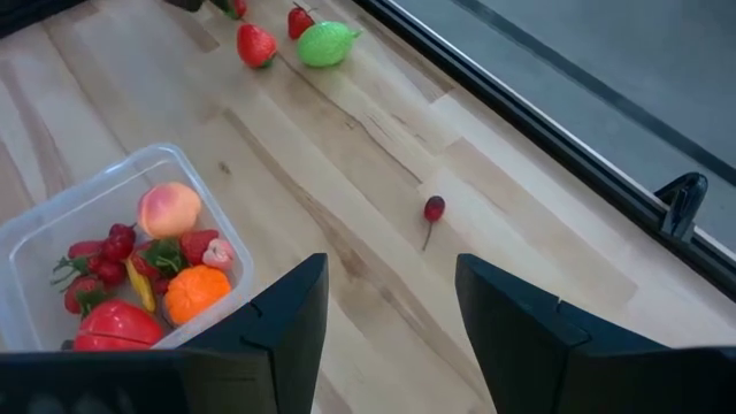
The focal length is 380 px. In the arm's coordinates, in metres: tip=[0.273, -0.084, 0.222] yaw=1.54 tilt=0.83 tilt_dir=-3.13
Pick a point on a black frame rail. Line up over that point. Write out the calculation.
Black frame rail: at (662, 216)
Where the gripper would land: (390, 352)
Offset right in the image ≈ 0.259 m
Offset up in the image ≈ 0.119 m
Image right, in the arm's axes = (cos(yaw), sin(yaw)) = (cos(1.54), sin(1.54)) = (0.031, 1.000)
Image up, in the arm's axes = (-sin(yaw), cos(yaw)) = (-1.000, 0.031)
Move = offset right × image right + offset up × image up = 0.259 × (0.031, 1.000) + 0.119 × (-1.000, 0.031) = (-0.111, 0.263) m
New position = tip + move = (0.273, -0.084) + (-0.111, 0.263) = (0.162, 0.179) m
Distance to move = √((-0.111)² + 0.263²) = 0.285 m
Lined up before moving (within 0.02 m)? 0.285 ≥ 0.02, so no
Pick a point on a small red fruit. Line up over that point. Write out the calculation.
Small red fruit: at (300, 21)
Where the gripper would land: (390, 352)
Offset right in the image ≈ -0.103 m
Offset up in the image ≈ 0.381 m
Image right, in the arm's axes = (cos(yaw), sin(yaw)) = (cos(1.54), sin(1.54)) = (0.031, 1.000)
Image up, in the arm's axes = (-sin(yaw), cos(yaw)) = (-1.000, 0.031)
Move = offset right × image right + offset up × image up = -0.103 × (0.031, 1.000) + 0.381 × (-1.000, 0.031) = (-0.384, -0.091) m
New position = tip + move = (0.273, -0.084) + (-0.384, -0.091) = (-0.111, -0.175) m
Distance to move = √((-0.384)² + (-0.091)²) = 0.395 m
Lined up before moving (within 0.02 m)? 0.395 ≥ 0.02, so no
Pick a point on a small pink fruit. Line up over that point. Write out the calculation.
Small pink fruit: at (169, 205)
Where the gripper would land: (390, 352)
Offset right in the image ≈ -0.193 m
Offset up in the image ≈ 0.116 m
Image right, in the arm's axes = (cos(yaw), sin(yaw)) = (cos(1.54), sin(1.54)) = (0.031, 1.000)
Image up, in the arm's axes = (-sin(yaw), cos(yaw)) = (-1.000, 0.031)
Move = offset right × image right + offset up × image up = -0.193 × (0.031, 1.000) + 0.116 × (-1.000, 0.031) = (-0.122, -0.189) m
New position = tip + move = (0.273, -0.084) + (-0.122, -0.189) = (0.151, -0.273) m
Distance to move = √((-0.122)² + (-0.189)²) = 0.225 m
Lined up before moving (within 0.02 m)? 0.225 ≥ 0.02, so no
